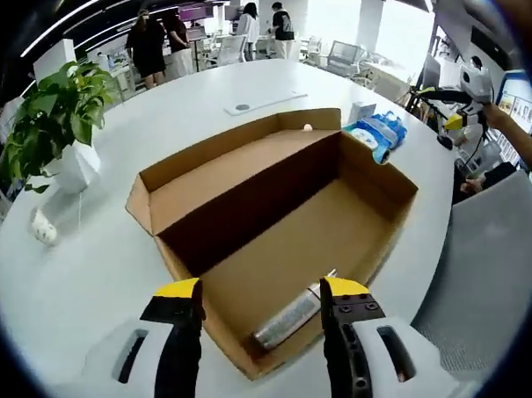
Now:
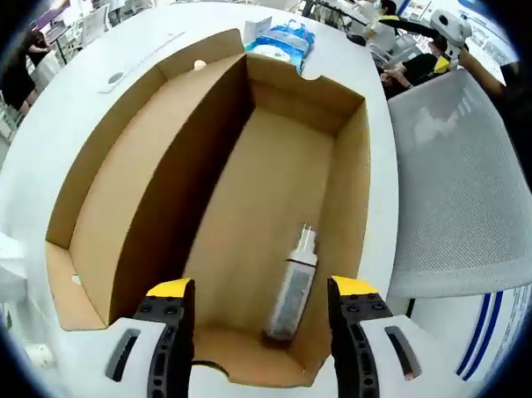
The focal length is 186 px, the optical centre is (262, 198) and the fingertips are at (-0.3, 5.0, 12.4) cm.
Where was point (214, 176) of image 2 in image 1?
[275, 218]
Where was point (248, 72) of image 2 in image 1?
[339, 147]
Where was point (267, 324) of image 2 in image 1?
[258, 328]
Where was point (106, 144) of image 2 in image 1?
[212, 154]
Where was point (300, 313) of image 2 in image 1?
[290, 331]
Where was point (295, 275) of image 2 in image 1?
[304, 301]
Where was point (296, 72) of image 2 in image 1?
[372, 156]
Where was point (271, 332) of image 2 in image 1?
[257, 335]
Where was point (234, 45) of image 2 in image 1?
[335, 121]
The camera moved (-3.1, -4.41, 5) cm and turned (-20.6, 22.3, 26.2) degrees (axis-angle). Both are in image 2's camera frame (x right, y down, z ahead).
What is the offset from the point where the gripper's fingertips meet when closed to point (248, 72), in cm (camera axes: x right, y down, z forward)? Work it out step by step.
Match in image 1: (339, 147)
Lens distortion: too large to triangulate
Estimated depth ≈ 18.6 cm
Right of the camera ≈ -1.7 cm
Down from the camera ≈ -15.2 cm
From the fingertips = (right, down, depth) - fingertips = (-1.7, -15.2, 18.6) - (-0.3, 5.0, 12.4) = (-1.4, -20.2, 6.2) cm
Between the fingers? no
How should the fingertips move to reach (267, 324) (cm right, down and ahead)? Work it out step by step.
Match in image 1: (258, 328)
Lens distortion: large, but it mostly cancels out here
Without the rotation = (258, 328) rotated by (20.6, -22.3, -26.2) degrees = (228, 255)
Shift in y = 255 - 324 = -69 px
Pixels from centre = 255 - 198 = 57 px
Depth = (focal length × move down - pixels from centre × move ahead) / shift = (186 × (-4.41) - 57 × 5) / (-69) = (-820.26 - 285) / (-69) = -1105.26 / (-69) = 16.0 cm
Right of the camera ≈ 0.5 cm
Down from the camera ≈ 13.1 cm
From the fingertips = (right, down, depth) - fingertips = (0.5, 13.1, 16.0) - (-0.3, 5.0, 12.4) = (0.8, 8.1, 3.6) cm
Between the fingers? no
